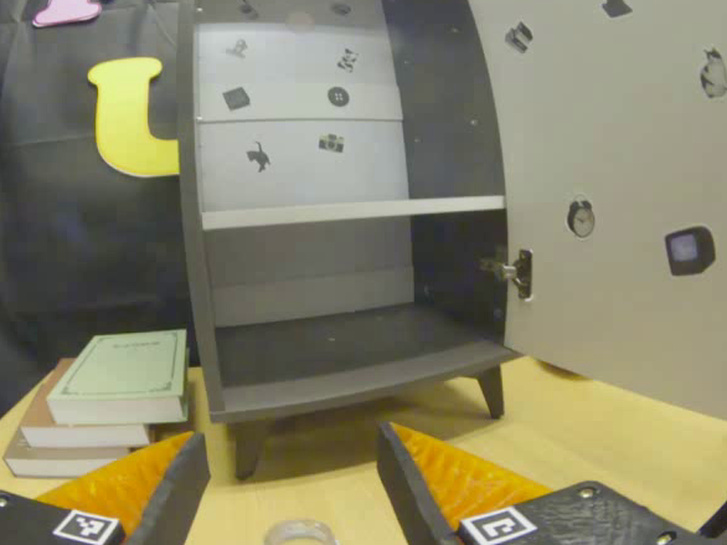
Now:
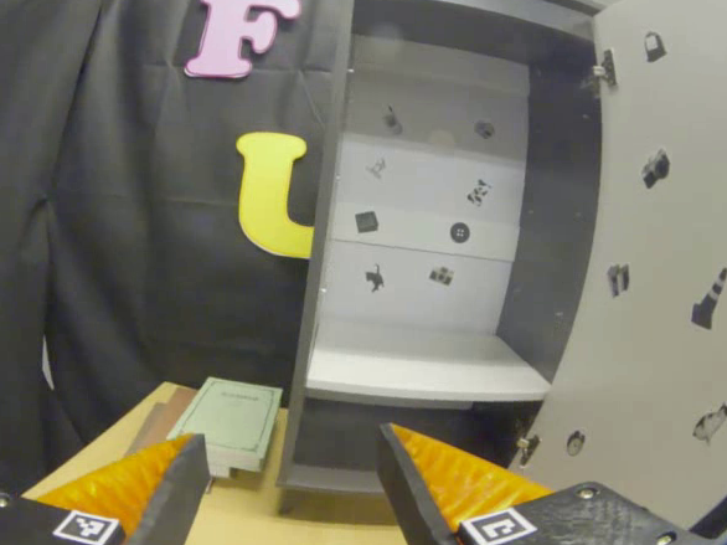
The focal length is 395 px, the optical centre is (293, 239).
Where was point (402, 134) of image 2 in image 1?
[259, 18]
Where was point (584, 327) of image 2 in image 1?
[514, 105]
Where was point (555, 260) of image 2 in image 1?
[449, 83]
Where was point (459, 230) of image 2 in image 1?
[337, 94]
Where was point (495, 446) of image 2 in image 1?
[472, 308]
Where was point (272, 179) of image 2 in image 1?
[128, 100]
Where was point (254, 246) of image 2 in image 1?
[117, 172]
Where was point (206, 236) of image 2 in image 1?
[63, 174]
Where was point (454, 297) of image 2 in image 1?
[350, 165]
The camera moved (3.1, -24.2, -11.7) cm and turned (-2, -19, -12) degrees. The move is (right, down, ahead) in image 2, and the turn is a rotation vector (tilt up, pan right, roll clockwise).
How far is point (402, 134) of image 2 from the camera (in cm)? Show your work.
Match in image 1: (259, 18)
Lens distortion: too large to triangulate
Depth ≈ 69.6 cm
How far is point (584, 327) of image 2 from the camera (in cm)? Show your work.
Match in image 1: (514, 105)
Lens distortion: too large to triangulate
Depth ≈ 38.4 cm
